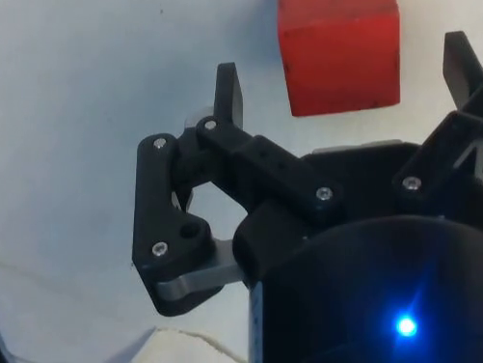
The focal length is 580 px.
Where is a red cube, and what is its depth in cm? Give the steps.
Pixel: (337, 24)
Edges: (280, 46), (398, 30)
Apparent span = √((398 - 280)² + (46 - 30)²) = 119 px
Actual span ≈ 4.7 cm
Distance = focal length × actual span / apparent span = 580 × 4.7 / 119 = 22.9 cm
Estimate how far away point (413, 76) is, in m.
0.32
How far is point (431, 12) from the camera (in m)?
0.29
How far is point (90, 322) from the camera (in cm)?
49.5
